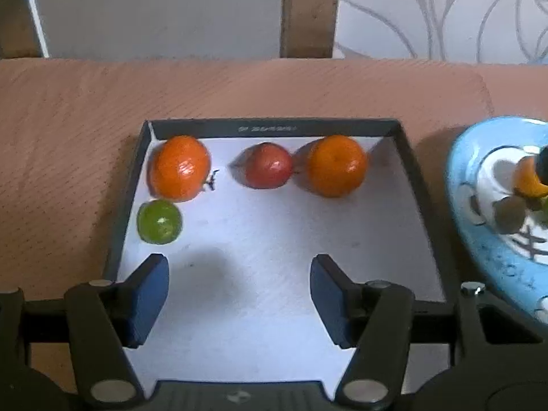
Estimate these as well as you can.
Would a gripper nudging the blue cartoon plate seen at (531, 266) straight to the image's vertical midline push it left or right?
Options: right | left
left

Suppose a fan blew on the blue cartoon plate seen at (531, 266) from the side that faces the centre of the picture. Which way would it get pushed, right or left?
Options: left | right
right

